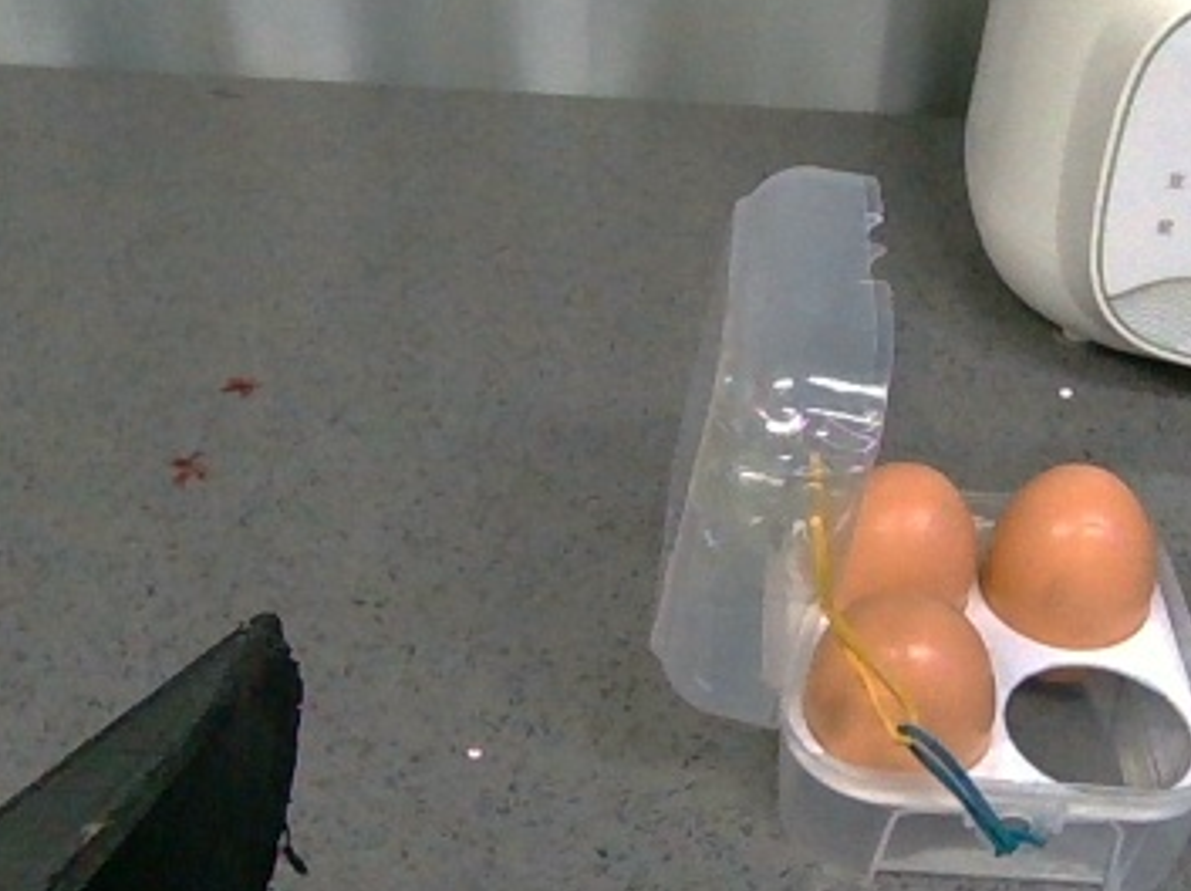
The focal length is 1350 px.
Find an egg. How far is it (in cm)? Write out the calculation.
Location: (1074, 551)
Edges: (994, 540), (1156, 572)
Size in the image = √((1156 - 994)² + (572 - 540)²) = 165 px
Physical size ≈ 3.8 cm
Depth = focal length · physical size / size in the image = 1350 · 3.8 / 165 = 31.1 cm
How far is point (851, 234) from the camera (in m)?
0.26
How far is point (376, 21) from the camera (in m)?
0.70
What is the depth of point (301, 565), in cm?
38.5
